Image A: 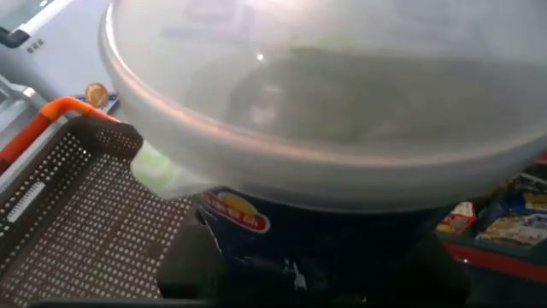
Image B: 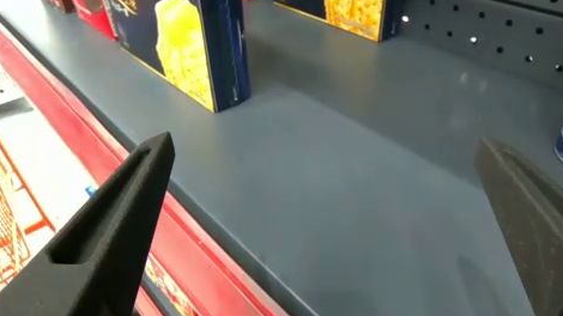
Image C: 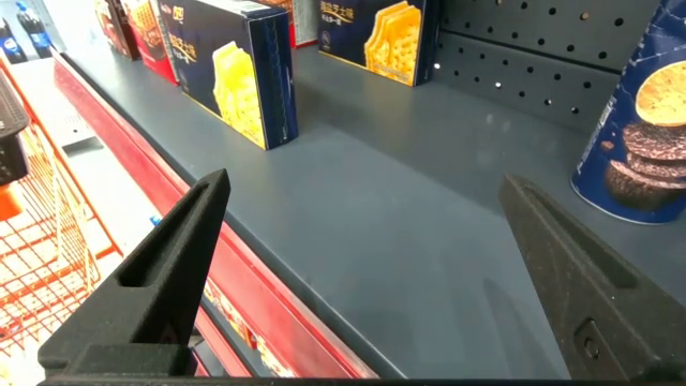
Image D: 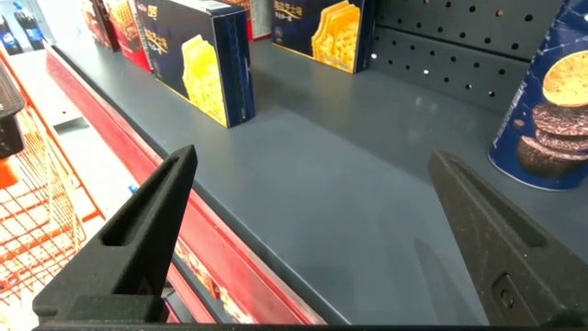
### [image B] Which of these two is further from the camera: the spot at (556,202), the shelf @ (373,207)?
shelf @ (373,207)

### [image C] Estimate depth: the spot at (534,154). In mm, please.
294

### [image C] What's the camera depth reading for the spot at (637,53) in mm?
202

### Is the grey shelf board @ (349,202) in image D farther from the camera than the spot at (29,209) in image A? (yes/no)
no

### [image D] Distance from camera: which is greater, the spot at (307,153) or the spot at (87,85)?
spot at (87,85)

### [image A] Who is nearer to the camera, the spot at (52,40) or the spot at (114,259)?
spot at (114,259)

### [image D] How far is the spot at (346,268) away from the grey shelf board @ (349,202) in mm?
54

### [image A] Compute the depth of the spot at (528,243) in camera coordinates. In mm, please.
502

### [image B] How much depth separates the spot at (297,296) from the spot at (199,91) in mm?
107

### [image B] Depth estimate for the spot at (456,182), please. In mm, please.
239

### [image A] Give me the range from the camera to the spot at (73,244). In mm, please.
464

